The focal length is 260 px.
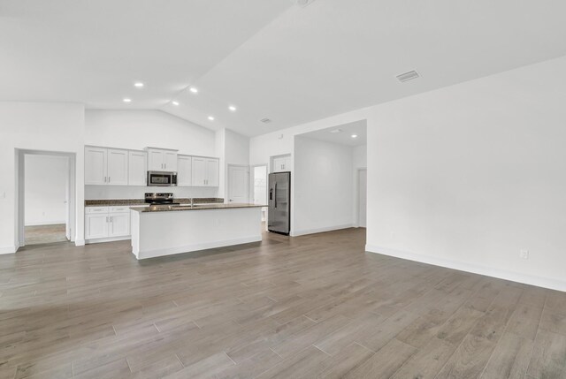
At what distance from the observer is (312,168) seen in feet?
25.1

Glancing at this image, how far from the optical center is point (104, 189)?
22.5 ft

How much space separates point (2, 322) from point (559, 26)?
6.61 metres

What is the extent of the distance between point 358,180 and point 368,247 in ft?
12.4

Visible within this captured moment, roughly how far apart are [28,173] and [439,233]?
1192 centimetres

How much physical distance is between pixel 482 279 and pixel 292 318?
9.90ft

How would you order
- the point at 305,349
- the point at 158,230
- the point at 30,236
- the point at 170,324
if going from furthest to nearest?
1. the point at 30,236
2. the point at 158,230
3. the point at 170,324
4. the point at 305,349

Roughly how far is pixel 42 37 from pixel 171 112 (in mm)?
4581

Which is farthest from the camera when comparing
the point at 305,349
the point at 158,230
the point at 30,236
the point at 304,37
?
the point at 30,236

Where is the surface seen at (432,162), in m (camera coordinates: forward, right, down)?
(4.54, 2.60, -0.48)

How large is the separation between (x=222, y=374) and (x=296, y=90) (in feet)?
15.8

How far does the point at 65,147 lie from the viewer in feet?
18.8

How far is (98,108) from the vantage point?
21.6 ft

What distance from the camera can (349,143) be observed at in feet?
27.5

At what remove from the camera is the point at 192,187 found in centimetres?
825

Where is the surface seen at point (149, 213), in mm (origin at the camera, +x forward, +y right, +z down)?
(4773, -2446, 436)

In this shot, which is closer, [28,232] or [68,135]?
[68,135]

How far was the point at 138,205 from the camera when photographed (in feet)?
23.0

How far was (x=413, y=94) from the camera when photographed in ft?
15.4

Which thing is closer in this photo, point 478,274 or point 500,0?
point 500,0

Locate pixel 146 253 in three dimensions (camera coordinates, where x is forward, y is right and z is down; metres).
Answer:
(4.78, -2.50, 1.16)

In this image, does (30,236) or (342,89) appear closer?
(342,89)

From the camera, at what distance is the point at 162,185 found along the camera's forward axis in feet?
23.8
